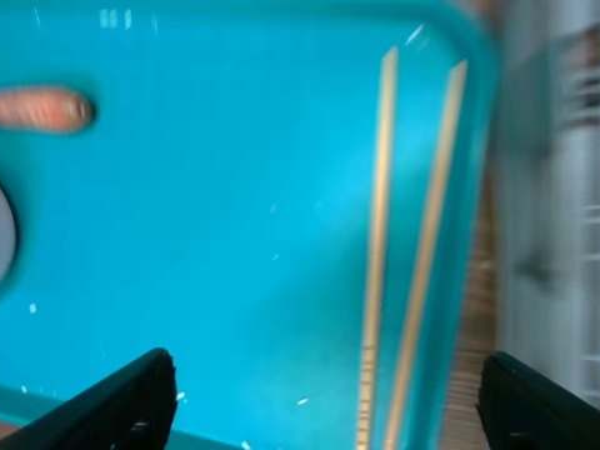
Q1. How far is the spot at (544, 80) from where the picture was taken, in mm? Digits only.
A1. 198

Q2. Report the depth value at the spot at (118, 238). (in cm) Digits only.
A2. 27.9

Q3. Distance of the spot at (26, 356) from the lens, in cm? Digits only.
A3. 30.9

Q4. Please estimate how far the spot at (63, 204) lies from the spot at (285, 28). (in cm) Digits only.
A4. 19.1

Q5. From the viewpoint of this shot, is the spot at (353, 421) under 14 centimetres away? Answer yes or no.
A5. No

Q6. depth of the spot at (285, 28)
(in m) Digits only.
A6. 0.236

